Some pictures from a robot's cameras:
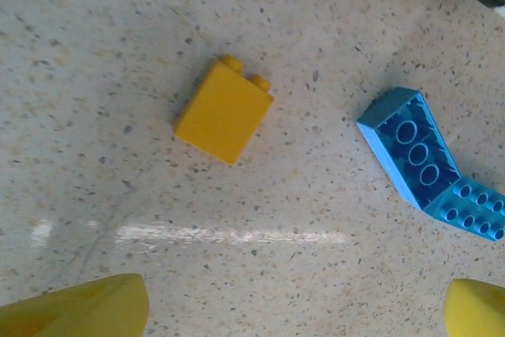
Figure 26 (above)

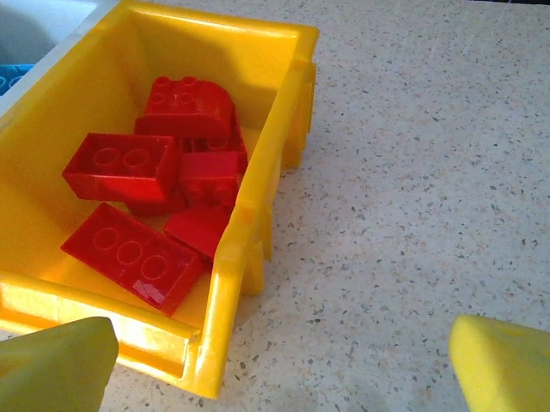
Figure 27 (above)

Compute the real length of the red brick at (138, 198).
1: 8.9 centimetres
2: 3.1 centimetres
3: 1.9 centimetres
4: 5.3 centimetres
4
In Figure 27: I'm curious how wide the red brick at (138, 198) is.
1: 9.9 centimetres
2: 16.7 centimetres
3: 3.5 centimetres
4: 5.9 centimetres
3
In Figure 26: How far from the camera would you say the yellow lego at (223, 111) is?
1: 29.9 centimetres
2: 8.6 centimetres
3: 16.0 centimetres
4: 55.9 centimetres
3
